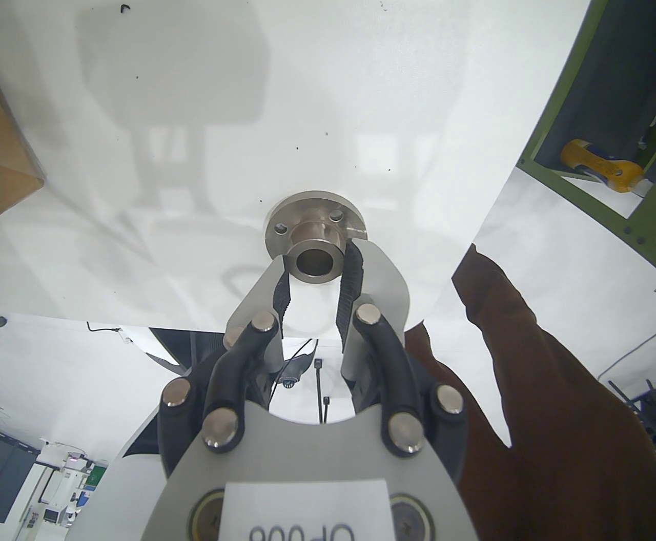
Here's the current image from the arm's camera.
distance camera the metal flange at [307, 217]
114 mm
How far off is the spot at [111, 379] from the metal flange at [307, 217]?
2150 mm
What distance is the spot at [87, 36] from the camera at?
81 mm
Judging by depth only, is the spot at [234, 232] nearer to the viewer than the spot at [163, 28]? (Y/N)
N
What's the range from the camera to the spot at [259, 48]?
87 mm
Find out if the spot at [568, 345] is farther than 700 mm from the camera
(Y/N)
Y
